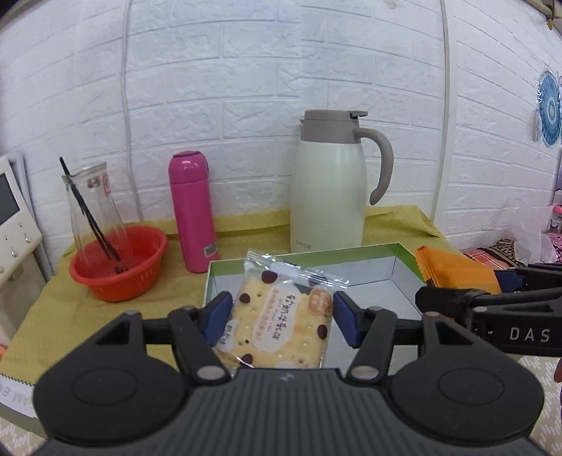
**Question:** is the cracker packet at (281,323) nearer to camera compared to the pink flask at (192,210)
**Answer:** Yes

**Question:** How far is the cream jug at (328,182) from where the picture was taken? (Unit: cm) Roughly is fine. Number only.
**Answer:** 39

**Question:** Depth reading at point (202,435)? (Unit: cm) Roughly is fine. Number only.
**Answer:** 4

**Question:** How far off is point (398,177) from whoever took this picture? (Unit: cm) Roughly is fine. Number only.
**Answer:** 54

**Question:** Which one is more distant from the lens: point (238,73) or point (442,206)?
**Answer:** point (442,206)

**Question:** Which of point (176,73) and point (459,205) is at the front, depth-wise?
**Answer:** point (176,73)

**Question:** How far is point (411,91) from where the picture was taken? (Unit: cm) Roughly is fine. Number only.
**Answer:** 46

